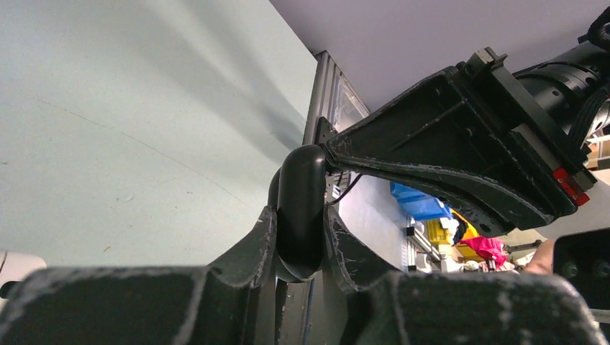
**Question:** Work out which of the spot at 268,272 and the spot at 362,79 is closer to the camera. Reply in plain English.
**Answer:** The spot at 268,272 is nearer.

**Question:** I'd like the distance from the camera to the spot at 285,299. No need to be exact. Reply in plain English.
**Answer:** It's roughly 466 millimeters from the lens.

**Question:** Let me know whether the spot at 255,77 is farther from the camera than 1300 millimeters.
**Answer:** No.

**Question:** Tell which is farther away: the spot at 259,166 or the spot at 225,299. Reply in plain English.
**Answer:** The spot at 259,166 sits farther back.

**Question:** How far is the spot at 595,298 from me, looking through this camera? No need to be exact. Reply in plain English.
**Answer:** The spot at 595,298 sits about 155 millimeters away.

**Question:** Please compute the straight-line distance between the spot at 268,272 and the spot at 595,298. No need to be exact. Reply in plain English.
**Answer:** roughly 178 millimeters

